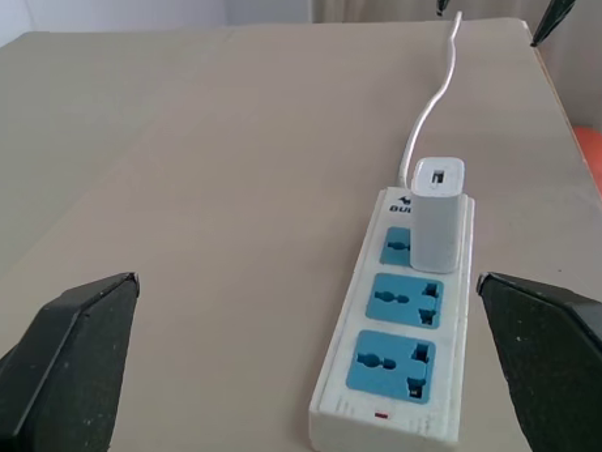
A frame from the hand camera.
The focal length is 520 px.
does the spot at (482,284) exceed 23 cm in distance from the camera No
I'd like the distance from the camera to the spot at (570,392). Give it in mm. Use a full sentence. The estimated depth of the spot at (570,392) from the camera is 76 mm.
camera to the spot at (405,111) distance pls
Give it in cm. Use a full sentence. From the lens, the spot at (405,111) is about 51.1 cm away.
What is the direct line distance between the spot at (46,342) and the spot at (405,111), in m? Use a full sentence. The direct distance between the spot at (46,342) and the spot at (405,111) works out to 0.482 m.
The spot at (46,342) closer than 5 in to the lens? Yes
